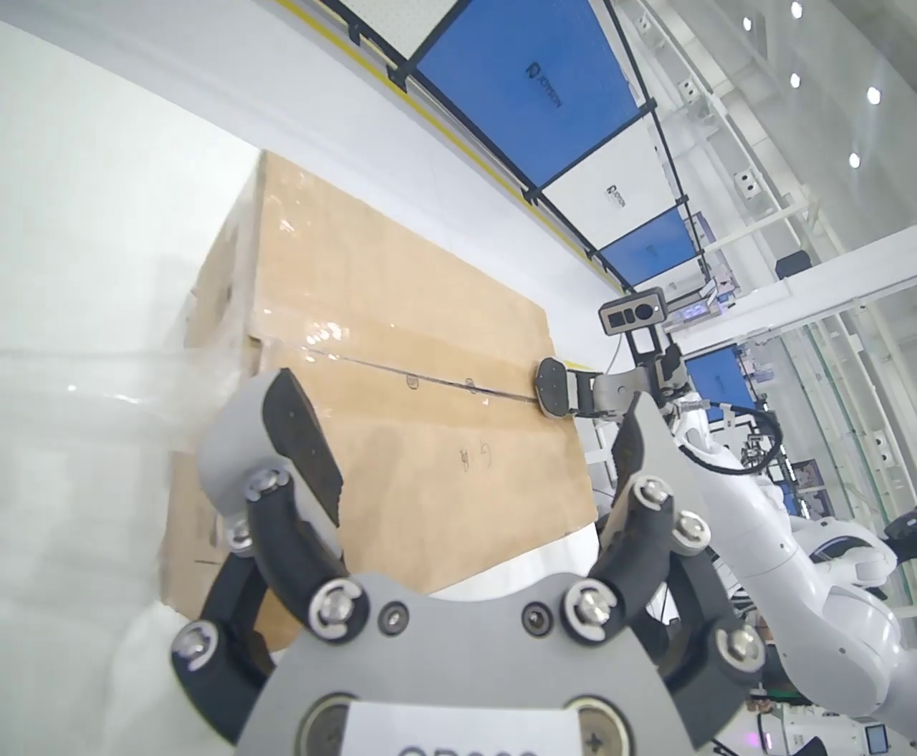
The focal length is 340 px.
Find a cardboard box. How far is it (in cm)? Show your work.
Pixel: (390, 331)
Edge pixels: (253, 175), (527, 550)
Size in the image = sqrt((527 - 253)^2 + (550 - 175)^2) = 464 px
Physical size: about 29.0 cm
Depth = focal length * physical size / size in the image = 340 * 29.0 / 464 = 21.2 cm
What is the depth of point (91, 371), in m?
0.212
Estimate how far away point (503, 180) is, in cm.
266.7
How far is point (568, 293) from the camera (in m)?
3.033
